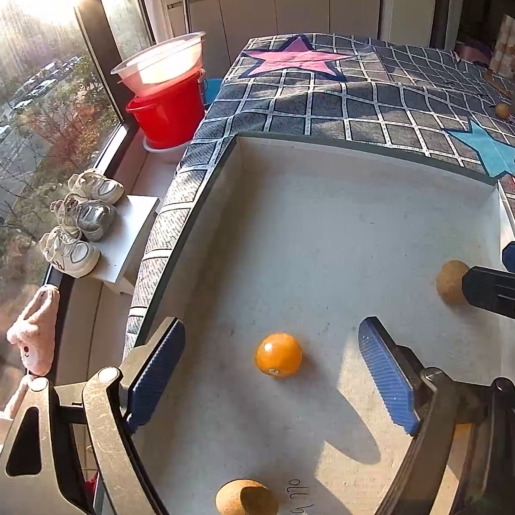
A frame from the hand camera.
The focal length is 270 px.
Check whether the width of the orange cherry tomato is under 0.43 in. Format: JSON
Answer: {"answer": false}
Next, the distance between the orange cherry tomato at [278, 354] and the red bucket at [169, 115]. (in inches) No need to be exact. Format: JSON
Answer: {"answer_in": 41}
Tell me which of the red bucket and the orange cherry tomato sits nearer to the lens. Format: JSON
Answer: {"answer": "orange cherry tomato"}
